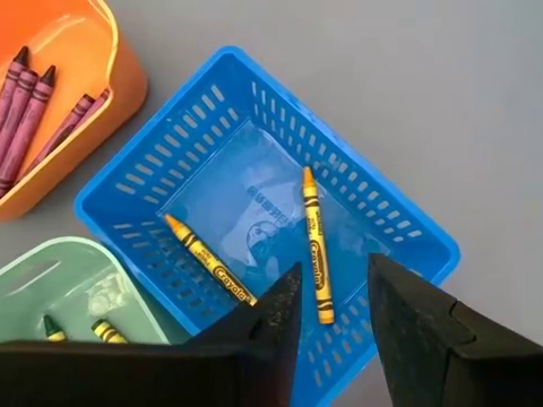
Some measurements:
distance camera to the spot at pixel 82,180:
241mm
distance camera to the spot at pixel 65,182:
242mm
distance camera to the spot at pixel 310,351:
207mm
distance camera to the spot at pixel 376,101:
227mm
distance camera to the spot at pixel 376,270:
92mm
